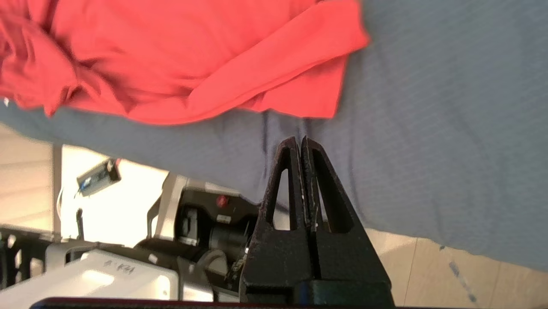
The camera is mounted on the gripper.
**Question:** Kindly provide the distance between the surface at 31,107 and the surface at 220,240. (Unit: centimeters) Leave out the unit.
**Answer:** 51.2

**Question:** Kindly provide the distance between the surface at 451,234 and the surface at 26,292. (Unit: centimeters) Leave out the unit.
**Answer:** 51.7

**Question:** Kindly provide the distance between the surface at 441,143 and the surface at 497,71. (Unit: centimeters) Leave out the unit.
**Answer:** 7.0

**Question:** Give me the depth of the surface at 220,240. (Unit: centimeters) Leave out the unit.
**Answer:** 77.5

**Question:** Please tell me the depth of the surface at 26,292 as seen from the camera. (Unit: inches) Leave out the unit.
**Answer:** 14.3

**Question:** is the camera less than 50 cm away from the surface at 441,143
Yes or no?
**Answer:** yes

